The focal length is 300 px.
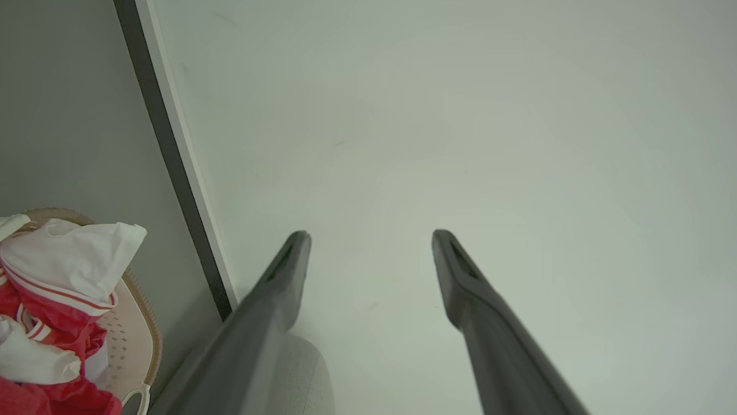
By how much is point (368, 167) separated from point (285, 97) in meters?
0.199

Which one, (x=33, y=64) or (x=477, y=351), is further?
(x=33, y=64)

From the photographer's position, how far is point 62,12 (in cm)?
41.3

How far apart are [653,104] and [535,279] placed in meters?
0.401

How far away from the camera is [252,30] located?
19.80 inches

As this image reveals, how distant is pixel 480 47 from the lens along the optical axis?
48.6 cm

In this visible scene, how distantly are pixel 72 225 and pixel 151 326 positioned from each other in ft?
0.627

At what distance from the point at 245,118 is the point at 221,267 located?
0.389 meters

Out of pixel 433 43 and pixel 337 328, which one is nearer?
pixel 433 43

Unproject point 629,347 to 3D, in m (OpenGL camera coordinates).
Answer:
(0.676, -0.363, -0.752)

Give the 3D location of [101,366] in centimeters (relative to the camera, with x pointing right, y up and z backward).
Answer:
(-39.0, -23.2, -41.1)

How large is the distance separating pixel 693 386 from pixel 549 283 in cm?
60.6

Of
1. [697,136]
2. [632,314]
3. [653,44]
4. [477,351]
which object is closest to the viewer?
[477,351]

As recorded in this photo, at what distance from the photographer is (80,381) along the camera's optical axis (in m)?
0.354

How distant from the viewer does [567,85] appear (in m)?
0.497

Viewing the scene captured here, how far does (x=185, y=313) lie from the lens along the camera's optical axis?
70.1 cm

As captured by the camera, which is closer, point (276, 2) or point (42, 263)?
point (42, 263)

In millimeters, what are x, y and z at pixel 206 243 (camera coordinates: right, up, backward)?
(-394, -88, -722)

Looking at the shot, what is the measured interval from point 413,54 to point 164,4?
428 mm

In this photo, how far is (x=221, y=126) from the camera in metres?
0.588

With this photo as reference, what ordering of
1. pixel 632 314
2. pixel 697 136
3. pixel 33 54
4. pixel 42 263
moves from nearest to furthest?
pixel 42 263 < pixel 33 54 < pixel 697 136 < pixel 632 314

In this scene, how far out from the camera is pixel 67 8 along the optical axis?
0.419m

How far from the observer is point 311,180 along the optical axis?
2.053 feet
